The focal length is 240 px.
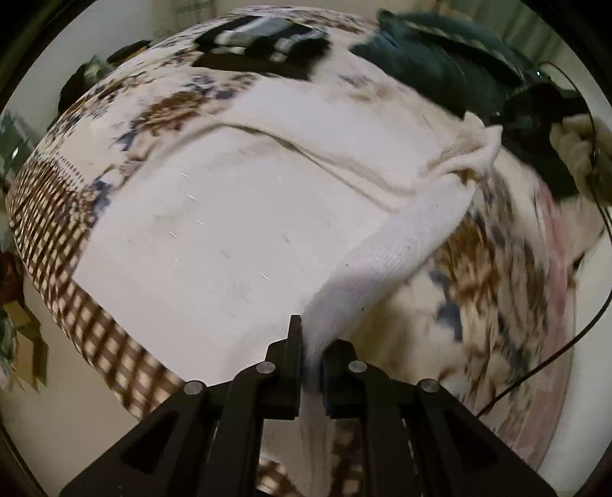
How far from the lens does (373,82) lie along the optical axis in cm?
47.1

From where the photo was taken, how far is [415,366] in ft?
0.74

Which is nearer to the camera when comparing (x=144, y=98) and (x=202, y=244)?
(x=202, y=244)

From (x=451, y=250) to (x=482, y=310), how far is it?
10.3 cm

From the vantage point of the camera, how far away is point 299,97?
37.0 centimetres

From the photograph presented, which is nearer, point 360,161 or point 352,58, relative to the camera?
point 360,161

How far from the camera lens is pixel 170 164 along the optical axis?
0.939 ft

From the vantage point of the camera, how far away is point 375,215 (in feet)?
0.95

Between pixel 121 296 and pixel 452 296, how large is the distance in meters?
0.42

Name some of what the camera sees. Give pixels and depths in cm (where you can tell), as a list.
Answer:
- thin black cable (577, 339)
- white knit garment (237, 213): 26.7 cm

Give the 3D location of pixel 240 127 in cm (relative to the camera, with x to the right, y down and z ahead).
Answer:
(-10.9, -20.8, 32.7)

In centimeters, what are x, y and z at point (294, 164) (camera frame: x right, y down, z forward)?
(-1.8, -12.6, 30.6)

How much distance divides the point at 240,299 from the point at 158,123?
38.0cm

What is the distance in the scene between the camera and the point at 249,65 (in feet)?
1.35

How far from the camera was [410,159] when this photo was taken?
0.33 m

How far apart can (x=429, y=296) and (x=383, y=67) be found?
64.3 centimetres

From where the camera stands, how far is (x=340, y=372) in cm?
7.9

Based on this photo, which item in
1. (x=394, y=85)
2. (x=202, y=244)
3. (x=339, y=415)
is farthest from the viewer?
(x=394, y=85)
